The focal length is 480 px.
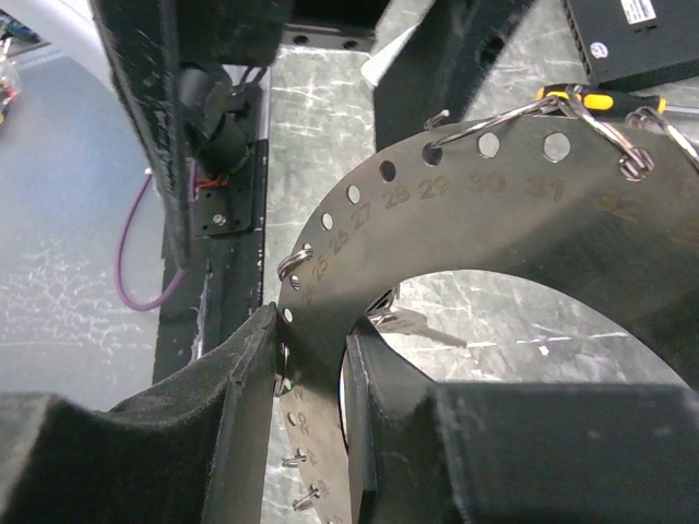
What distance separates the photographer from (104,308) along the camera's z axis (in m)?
0.530

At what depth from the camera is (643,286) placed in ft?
0.252

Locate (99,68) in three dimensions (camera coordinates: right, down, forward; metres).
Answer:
(-0.204, -0.158, 0.375)

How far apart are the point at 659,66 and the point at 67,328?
65.9 cm

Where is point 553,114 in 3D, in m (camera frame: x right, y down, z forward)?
(0.036, -0.026, 0.085)

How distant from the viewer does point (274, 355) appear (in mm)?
132

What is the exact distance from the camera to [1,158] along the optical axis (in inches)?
26.74

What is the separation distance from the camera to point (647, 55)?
427 mm

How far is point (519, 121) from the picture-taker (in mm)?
84

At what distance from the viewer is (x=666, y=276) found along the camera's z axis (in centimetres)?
7.5

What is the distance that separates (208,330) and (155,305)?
0.074m

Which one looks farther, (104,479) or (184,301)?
(184,301)

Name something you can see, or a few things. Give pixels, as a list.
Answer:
- keyring [635,164]

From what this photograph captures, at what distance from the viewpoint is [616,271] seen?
3.10 inches

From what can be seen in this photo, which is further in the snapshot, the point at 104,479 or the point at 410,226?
the point at 410,226

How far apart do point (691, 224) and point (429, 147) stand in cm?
4.6

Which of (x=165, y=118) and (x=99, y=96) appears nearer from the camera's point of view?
(x=165, y=118)

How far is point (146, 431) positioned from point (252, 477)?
62mm
